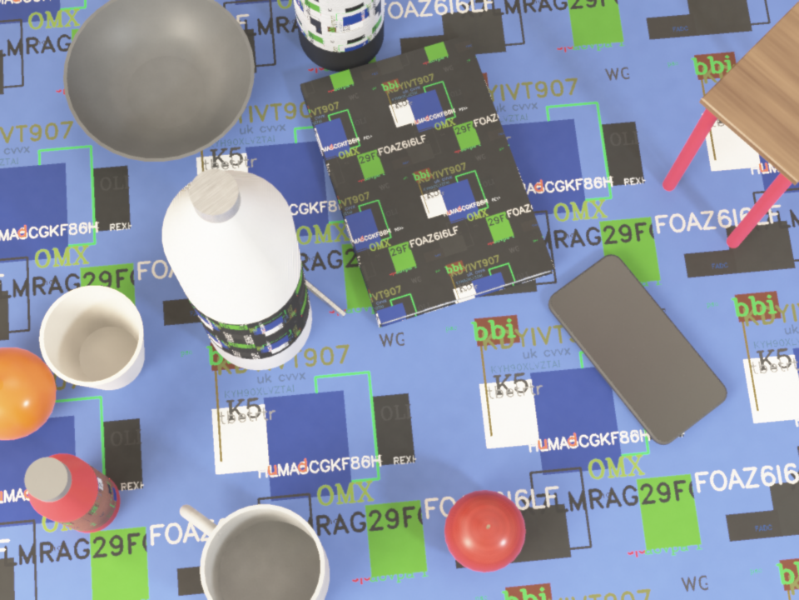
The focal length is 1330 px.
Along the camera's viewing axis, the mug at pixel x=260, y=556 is 105.9 centimeters out.
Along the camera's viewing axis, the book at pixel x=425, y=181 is 113.3 centimeters out.
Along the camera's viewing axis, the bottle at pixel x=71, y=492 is 95.2 centimeters out.
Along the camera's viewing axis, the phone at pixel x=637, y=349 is 110.3 centimeters out.
